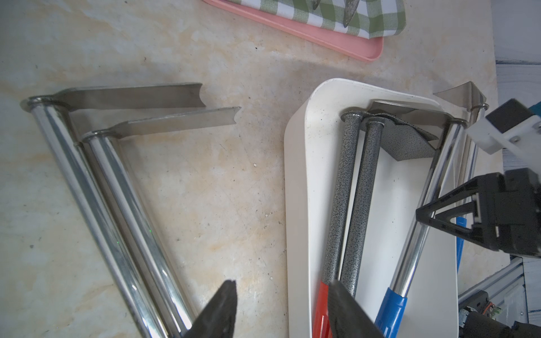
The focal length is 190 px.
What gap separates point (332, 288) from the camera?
87 mm

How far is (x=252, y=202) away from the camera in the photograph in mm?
244

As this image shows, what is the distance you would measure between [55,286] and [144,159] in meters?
0.130

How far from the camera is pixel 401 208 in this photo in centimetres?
34.3

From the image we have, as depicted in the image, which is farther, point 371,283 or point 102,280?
point 371,283

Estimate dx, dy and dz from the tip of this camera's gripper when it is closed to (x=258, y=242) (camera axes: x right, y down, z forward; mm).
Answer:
(-21, 31, 151)

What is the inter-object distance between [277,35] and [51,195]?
0.301 m

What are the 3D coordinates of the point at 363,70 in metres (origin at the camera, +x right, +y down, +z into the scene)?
(0.151, -0.165, 0.320)

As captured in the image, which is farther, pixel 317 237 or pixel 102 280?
pixel 317 237

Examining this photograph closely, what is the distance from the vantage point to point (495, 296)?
0.466 metres

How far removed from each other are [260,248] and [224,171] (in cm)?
10.3

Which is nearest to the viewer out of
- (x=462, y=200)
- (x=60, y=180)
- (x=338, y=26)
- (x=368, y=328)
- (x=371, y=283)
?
(x=368, y=328)

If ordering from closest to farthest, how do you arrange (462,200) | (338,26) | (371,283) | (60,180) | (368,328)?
(368,328)
(60,180)
(462,200)
(338,26)
(371,283)

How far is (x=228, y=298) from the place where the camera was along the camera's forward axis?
0.079 meters

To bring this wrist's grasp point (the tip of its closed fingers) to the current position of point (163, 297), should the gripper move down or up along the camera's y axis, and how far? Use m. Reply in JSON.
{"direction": "down", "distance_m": 0.064}

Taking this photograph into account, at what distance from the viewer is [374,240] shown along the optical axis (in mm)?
314

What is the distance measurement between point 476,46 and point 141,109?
0.728 meters

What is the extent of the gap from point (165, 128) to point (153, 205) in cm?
7.8

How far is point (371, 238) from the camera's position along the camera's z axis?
31.1 cm

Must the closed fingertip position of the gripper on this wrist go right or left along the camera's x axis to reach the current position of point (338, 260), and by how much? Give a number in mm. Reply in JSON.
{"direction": "right", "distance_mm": 84}

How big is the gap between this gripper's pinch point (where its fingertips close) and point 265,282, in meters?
0.173

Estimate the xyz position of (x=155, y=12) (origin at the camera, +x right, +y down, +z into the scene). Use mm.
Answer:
(-131, -167, 207)

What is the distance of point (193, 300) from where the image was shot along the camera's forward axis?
21.5 cm

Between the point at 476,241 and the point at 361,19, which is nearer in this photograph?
the point at 476,241

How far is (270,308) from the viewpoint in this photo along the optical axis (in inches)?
9.81

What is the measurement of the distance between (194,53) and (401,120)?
0.888 feet

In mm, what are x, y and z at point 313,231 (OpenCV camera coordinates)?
(56, 76, 272)
